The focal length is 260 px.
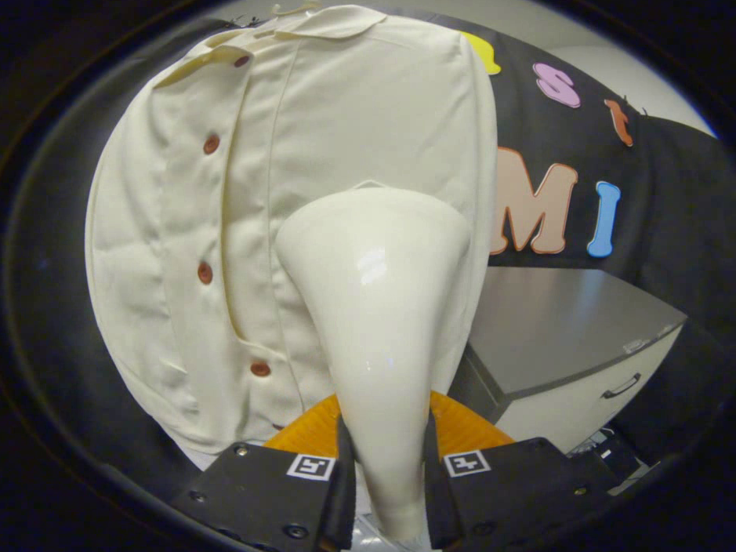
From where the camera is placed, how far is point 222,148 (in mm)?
131

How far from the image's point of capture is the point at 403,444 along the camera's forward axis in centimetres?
8.7

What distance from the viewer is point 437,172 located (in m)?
0.142

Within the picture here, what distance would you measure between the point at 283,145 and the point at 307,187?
0.039m

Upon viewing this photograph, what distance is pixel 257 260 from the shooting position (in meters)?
0.150

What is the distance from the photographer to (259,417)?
0.552ft

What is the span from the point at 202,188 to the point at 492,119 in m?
0.229

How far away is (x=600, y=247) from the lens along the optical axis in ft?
1.954

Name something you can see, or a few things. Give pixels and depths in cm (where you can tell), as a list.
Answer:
- shirt [197, 214]: 14.3 cm
- steamer [377, 308]

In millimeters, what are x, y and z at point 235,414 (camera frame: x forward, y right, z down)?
(166, -117, 131)

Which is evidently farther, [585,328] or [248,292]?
[585,328]

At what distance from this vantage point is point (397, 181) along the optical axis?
0.465 feet

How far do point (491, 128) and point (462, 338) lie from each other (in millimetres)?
195

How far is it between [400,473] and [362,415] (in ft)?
0.127

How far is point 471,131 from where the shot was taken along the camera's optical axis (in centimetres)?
14.0

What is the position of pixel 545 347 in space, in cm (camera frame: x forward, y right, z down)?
(19.3, 16.9, 7.8)

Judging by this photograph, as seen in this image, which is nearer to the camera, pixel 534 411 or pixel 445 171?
pixel 445 171
